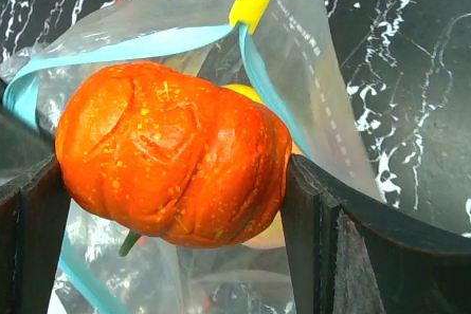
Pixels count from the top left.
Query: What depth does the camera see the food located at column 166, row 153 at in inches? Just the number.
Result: 4.6
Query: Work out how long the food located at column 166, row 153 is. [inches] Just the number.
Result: 3.0
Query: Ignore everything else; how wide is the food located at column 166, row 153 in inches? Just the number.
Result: 2.0
